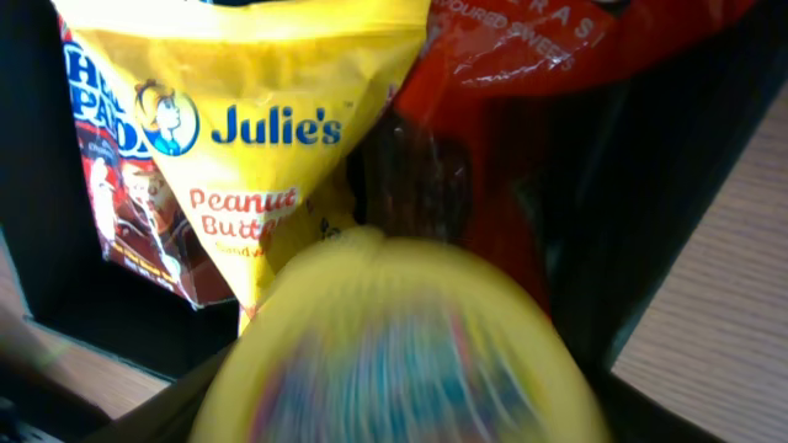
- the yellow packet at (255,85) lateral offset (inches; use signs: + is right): -1.0
